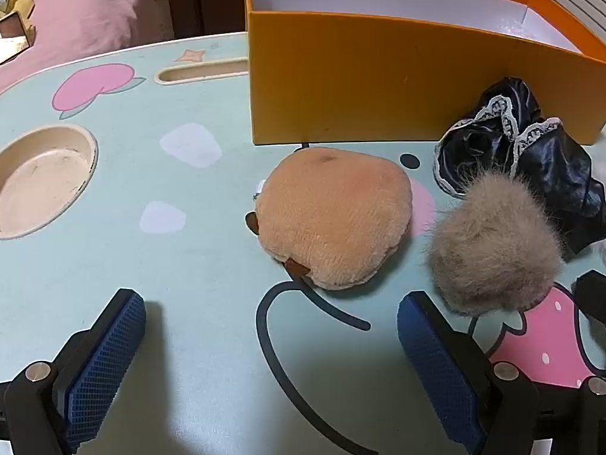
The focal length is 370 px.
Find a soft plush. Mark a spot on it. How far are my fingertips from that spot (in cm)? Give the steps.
Where the fingertips would meet: pixel (269, 294), depth ≈ 13.1 cm
Soft plush: pixel (332, 212), depth ≈ 11.1 cm
Forward = object depth - fingertip depth = 11.1 - 13.1 = -2.0 cm
Right of the fingertips ≈ 1.9 cm
Down from the fingertips ≈ -3.1 cm
Distance = sqrt(forward^2 + right^2 + down^2) = sqrt((-2.0)^2 + 1.9^2 + (-3.1)^2) = 4.1 cm
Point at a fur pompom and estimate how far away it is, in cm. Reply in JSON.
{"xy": [494, 252], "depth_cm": 8.8}
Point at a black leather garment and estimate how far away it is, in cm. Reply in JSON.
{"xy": [504, 134], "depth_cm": 13.1}
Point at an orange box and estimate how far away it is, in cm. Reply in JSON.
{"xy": [368, 46], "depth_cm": 12.6}
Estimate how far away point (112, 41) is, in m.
0.469
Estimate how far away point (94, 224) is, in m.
0.141
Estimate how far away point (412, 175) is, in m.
0.158
